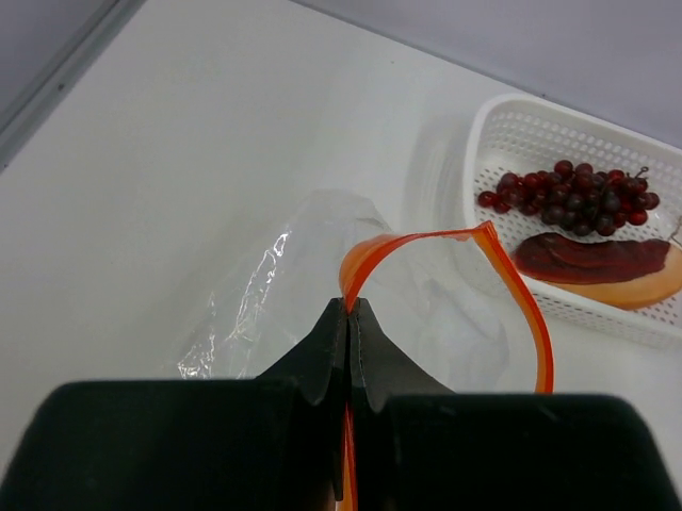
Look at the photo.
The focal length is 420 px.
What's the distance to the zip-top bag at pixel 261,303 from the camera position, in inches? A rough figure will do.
15 in
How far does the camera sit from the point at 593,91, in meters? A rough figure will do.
0.60 m
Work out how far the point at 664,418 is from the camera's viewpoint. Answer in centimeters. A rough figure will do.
43 cm
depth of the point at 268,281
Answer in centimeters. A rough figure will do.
40 cm
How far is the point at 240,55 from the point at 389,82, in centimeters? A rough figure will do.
19 cm
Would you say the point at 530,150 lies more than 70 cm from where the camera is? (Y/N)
N
